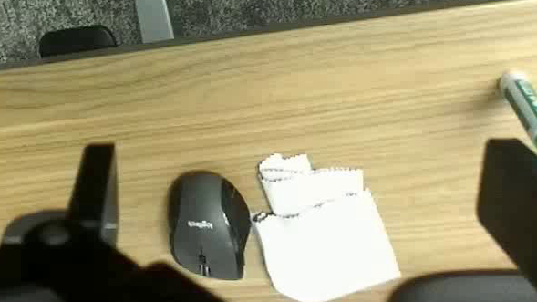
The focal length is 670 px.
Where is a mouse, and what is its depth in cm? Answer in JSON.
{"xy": [206, 223], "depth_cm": 55.0}
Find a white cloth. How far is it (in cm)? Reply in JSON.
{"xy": [327, 247], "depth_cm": 56.4}
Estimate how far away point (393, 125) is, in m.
0.522
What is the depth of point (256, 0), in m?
1.301
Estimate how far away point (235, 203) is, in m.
0.564
